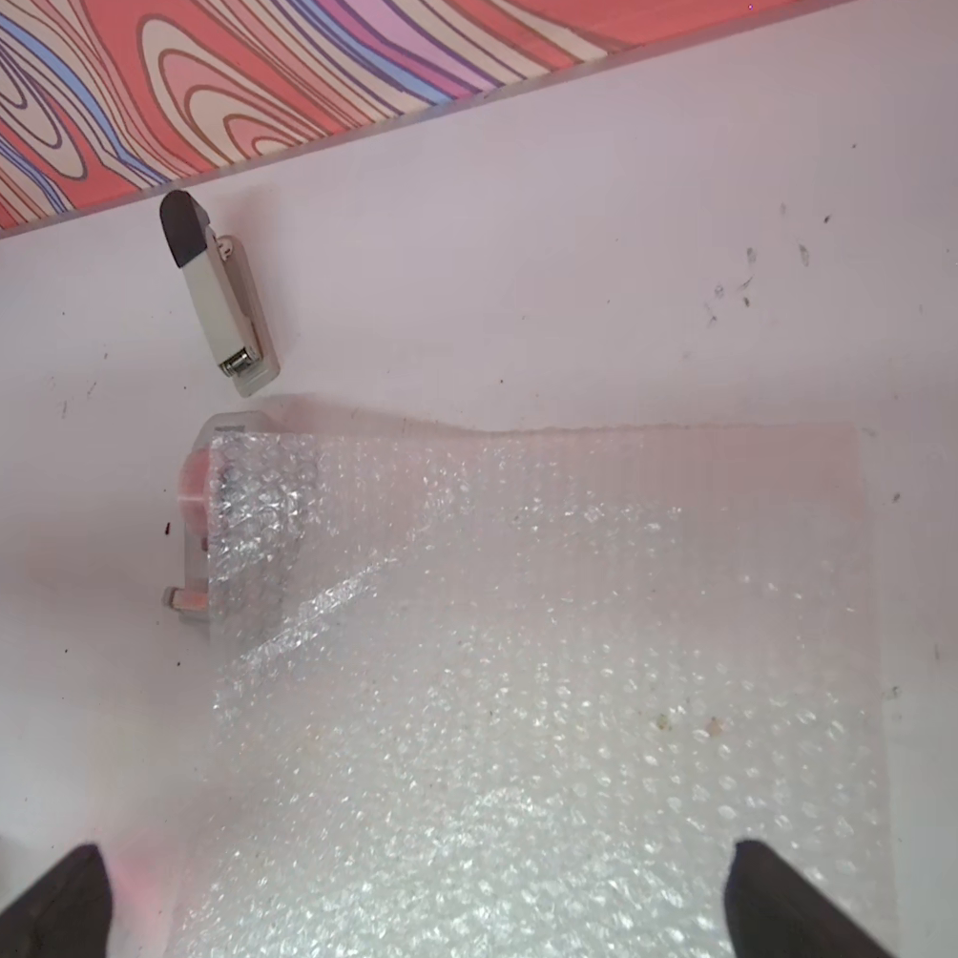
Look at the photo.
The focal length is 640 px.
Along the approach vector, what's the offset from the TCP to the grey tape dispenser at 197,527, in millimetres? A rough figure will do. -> 248
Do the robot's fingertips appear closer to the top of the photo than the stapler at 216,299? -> no
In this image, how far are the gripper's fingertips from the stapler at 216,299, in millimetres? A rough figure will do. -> 407
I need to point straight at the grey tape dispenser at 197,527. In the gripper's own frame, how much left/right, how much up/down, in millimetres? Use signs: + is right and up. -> [-130, -75]
